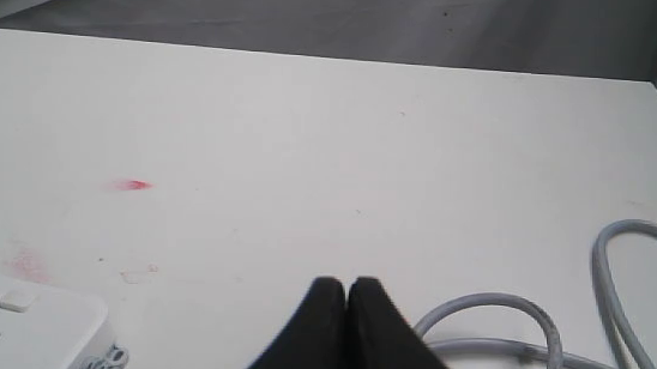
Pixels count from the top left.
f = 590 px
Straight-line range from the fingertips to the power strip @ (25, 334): 23.6 centimeters.
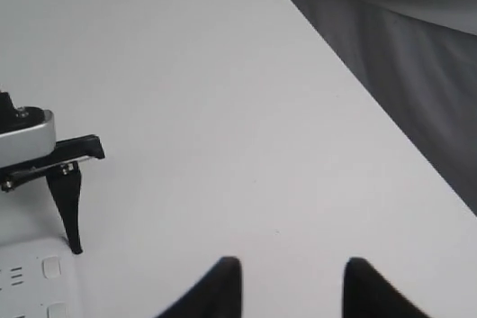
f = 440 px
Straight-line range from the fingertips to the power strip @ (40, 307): 29.5 centimeters.
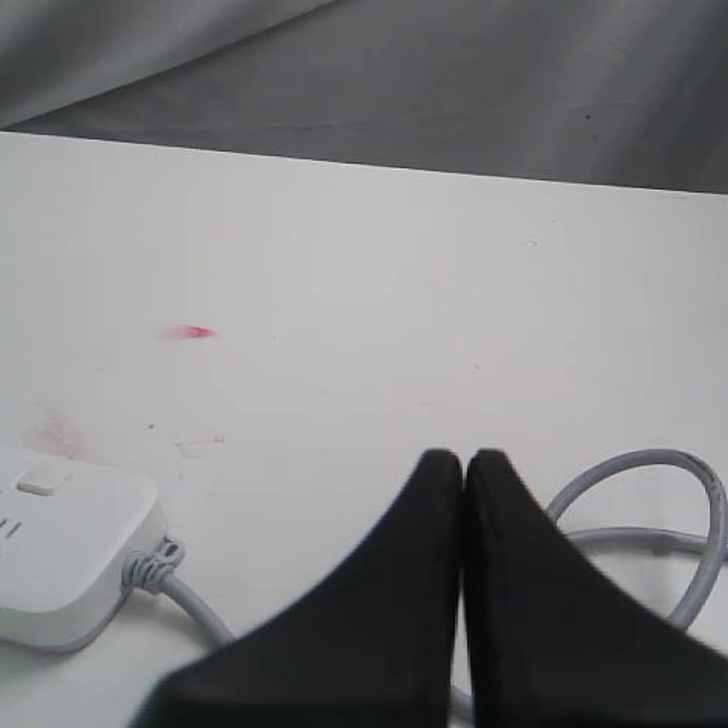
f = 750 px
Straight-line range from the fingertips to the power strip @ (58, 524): 23.5 centimeters.
